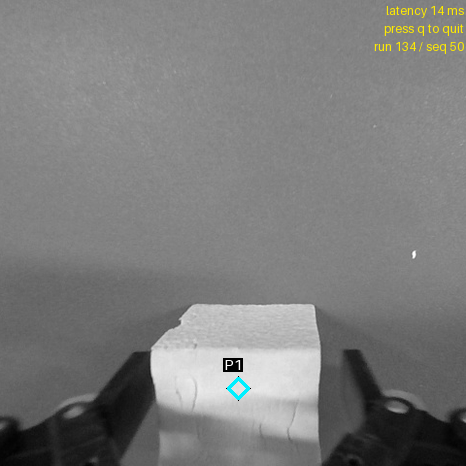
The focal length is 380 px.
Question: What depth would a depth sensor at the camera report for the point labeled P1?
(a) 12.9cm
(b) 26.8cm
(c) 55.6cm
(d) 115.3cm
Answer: a

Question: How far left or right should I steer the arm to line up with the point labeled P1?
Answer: 0.1cm left

